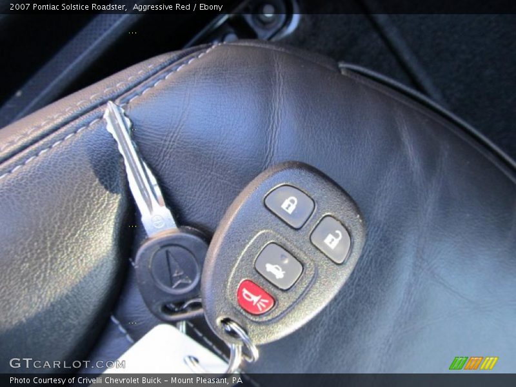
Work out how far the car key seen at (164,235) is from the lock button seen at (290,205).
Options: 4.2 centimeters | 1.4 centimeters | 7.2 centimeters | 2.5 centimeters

4.2 centimeters

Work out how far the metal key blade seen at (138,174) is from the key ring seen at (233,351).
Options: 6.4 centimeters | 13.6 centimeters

6.4 centimeters

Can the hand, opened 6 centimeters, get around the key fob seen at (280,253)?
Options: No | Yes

Yes

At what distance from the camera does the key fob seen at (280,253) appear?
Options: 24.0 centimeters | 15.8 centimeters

24.0 centimeters

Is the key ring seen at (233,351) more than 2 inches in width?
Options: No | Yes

No

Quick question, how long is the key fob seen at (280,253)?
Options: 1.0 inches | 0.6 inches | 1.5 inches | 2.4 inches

2.4 inches

